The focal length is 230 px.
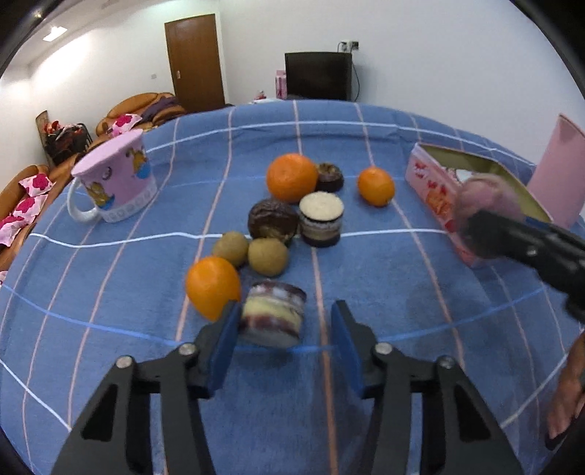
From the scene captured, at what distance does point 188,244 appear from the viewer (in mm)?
175

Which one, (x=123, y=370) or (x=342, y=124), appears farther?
(x=342, y=124)

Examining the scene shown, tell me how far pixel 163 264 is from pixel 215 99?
4.484 m

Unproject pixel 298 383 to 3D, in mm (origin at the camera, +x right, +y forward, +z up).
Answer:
(7, 106, -72)

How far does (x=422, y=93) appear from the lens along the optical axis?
0.861 m

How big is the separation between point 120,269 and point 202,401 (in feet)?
0.444

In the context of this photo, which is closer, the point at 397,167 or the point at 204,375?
the point at 204,375

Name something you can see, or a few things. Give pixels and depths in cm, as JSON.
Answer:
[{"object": "upside-down pink cartoon mug", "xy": [117, 183], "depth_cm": 18.1}, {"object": "small layered cake cylinder", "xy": [272, 315], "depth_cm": 10.4}, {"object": "orange", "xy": [213, 287], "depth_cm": 11.9}]

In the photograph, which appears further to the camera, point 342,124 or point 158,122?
point 158,122

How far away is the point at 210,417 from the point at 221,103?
4657 mm

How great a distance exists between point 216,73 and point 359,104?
14.171 ft

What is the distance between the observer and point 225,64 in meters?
2.913

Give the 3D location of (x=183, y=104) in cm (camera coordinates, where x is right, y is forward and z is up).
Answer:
(-184.8, 309.9, 262.8)

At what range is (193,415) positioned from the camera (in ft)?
0.152

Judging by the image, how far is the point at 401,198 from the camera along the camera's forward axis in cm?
21.4

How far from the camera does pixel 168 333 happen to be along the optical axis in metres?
0.124

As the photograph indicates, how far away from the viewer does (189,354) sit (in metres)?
0.070

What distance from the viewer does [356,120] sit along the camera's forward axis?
0.852ft
